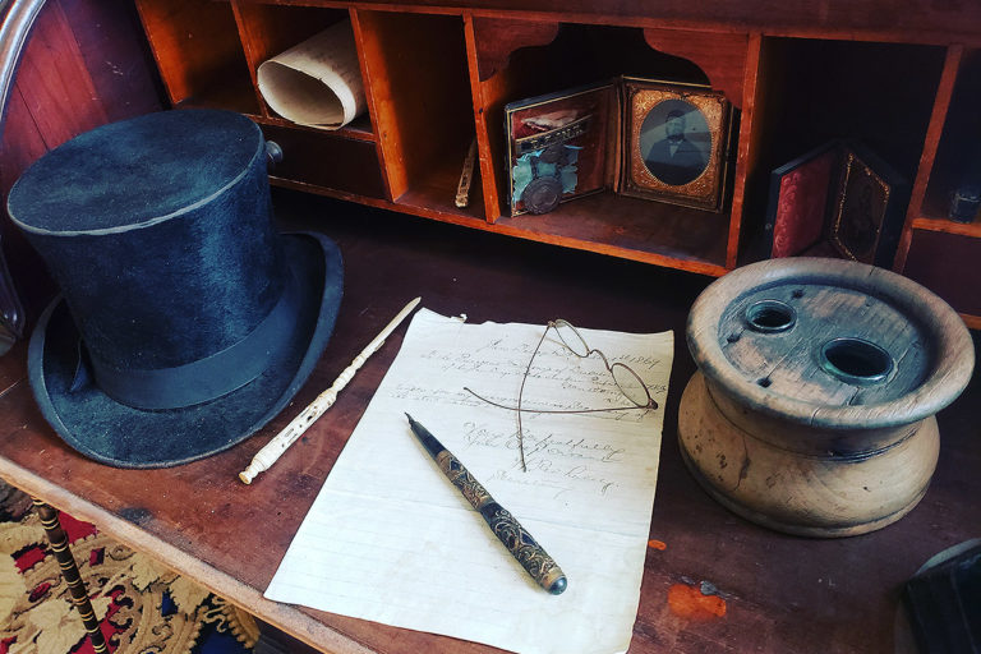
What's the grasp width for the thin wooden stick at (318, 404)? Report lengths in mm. 9 mm
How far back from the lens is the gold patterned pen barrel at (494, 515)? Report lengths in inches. 24.3 in
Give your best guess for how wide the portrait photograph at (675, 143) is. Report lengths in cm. 7.2 cm
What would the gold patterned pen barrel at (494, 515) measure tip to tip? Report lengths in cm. 12.8 cm
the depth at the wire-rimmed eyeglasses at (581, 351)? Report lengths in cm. 72.7 cm
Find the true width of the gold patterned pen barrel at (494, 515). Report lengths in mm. 12 mm
